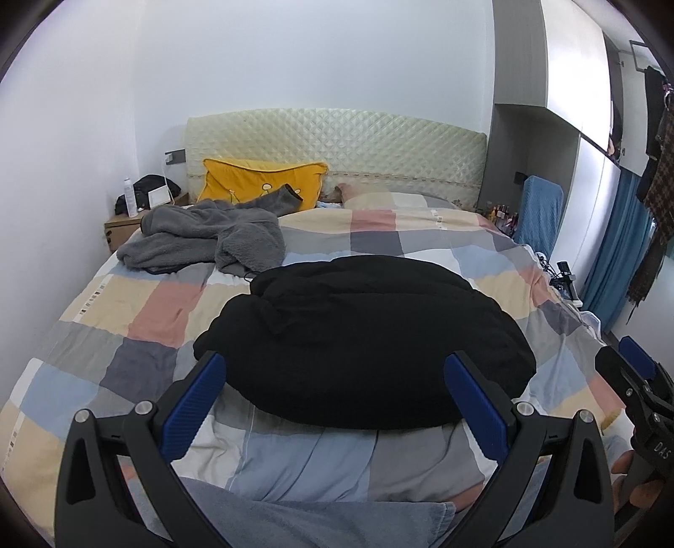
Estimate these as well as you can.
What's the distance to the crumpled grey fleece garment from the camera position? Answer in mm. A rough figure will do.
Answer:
around 759 millimeters
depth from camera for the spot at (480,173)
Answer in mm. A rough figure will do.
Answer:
around 1319 millimeters
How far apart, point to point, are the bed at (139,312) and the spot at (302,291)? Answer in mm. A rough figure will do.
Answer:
around 480 millimeters
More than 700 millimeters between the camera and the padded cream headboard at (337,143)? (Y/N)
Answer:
Y
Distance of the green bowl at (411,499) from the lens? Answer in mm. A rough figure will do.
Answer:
not in this picture
